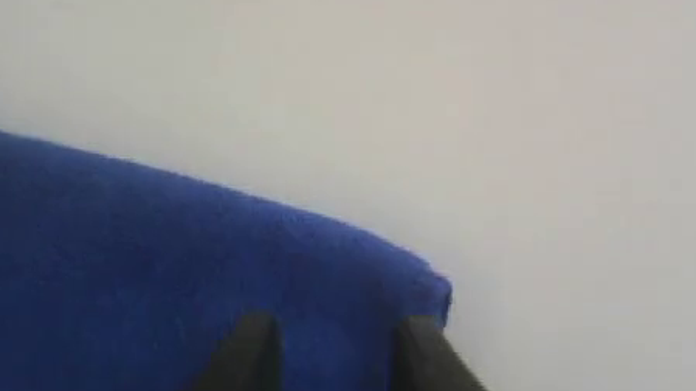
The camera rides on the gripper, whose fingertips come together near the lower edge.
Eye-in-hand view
**Tell me how much farther the gripper must advance to line up with the blue towel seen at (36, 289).
[A] 4.7cm
[B] 3.2cm**
[A] 4.7cm

**Is the gripper to the left of the blue towel in the image?
[A] Yes
[B] No**
[B] No

